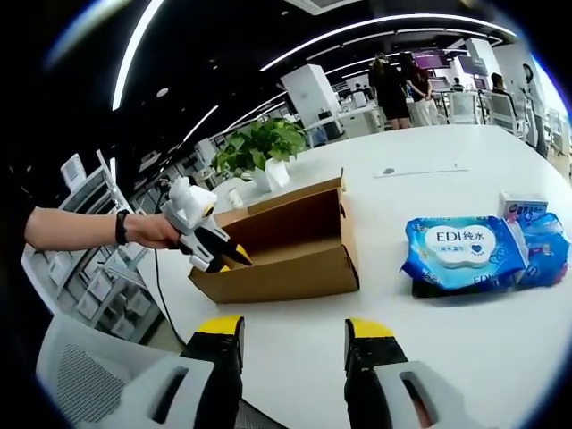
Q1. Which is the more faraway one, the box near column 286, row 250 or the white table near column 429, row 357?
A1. The box

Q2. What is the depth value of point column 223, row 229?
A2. 42.1 cm

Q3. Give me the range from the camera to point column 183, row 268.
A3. 57.0 cm

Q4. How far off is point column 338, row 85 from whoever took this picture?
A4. 471.7 cm

